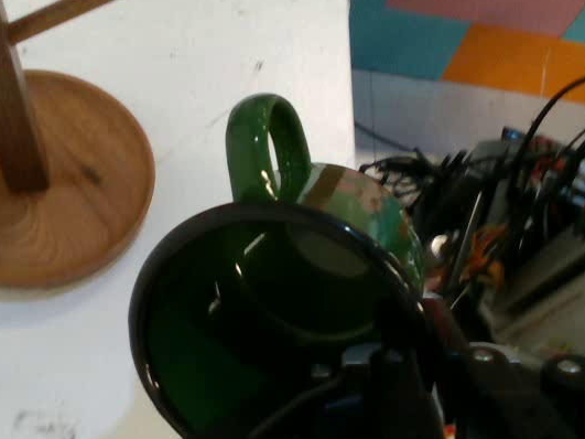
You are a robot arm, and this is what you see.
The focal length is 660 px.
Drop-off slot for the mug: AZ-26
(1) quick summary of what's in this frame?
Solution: A shiny green mug with a dark rim is close to the camera, with a wooden stand on a white surface to the left and a clutter of cables on the right.
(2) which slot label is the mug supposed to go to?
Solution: The mug should go to slot AZ-26.
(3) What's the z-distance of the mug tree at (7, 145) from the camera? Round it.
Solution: ~0.36 metres
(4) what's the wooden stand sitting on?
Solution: a white tabletop
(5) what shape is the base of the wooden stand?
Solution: The base is round, like a disc.
